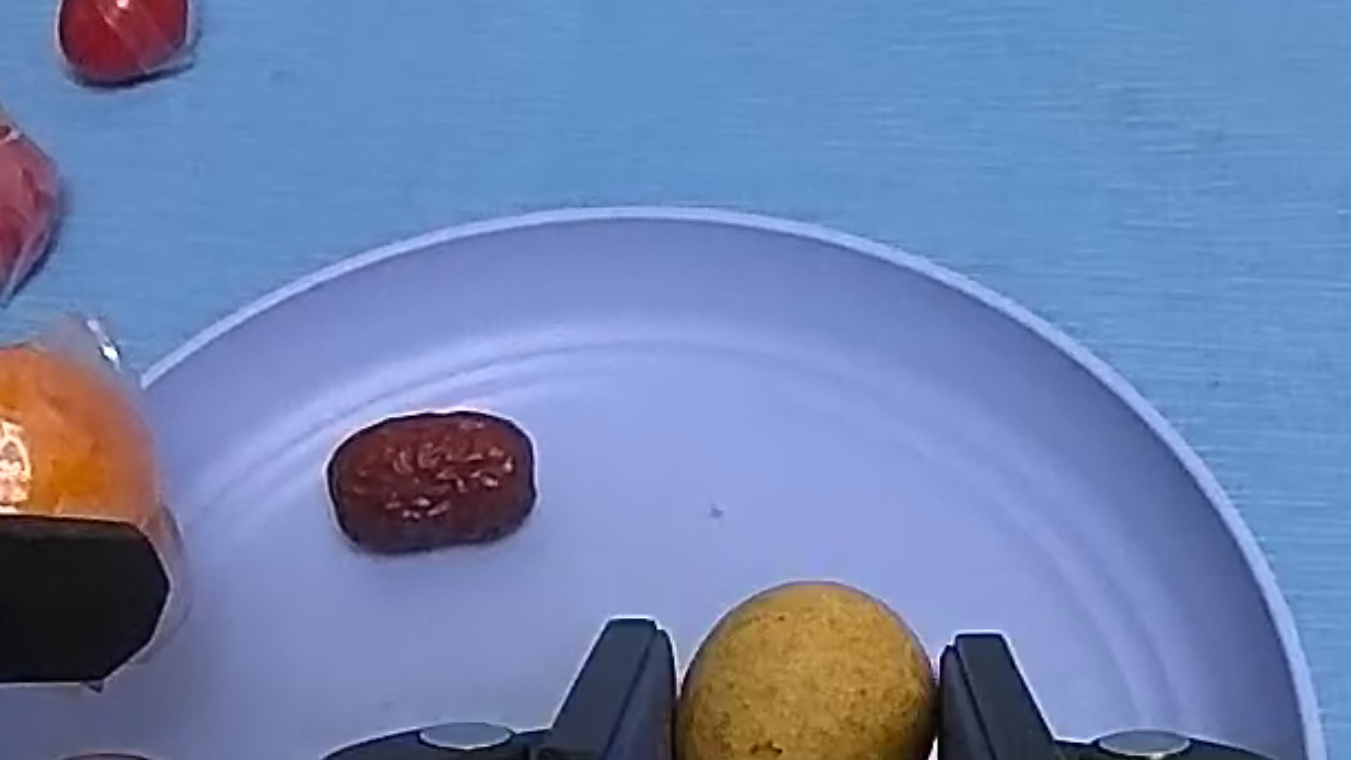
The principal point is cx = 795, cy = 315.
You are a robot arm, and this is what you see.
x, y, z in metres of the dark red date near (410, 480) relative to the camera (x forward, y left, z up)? 0.252, 0.060, -0.031
